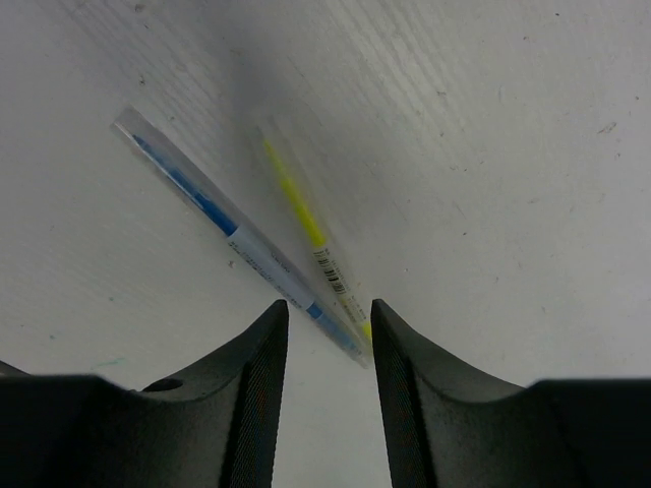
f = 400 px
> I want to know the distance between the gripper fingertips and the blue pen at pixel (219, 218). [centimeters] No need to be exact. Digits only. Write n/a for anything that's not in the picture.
5
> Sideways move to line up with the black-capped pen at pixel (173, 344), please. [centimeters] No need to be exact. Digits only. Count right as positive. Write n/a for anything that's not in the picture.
n/a
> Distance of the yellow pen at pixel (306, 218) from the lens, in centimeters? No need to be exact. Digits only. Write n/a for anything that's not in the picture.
16
